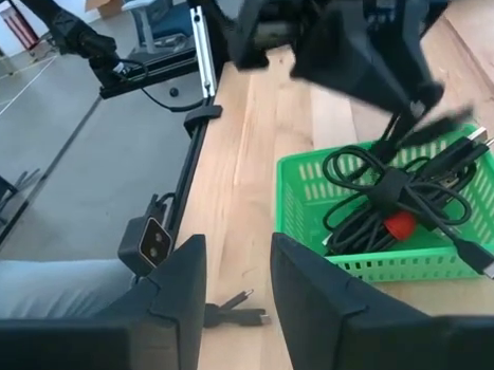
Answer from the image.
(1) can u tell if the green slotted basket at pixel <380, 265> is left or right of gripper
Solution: right
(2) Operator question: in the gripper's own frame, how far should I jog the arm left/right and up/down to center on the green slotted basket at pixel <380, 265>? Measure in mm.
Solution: right by 104, down by 72
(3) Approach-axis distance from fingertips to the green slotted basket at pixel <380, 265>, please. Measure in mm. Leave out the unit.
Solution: 99
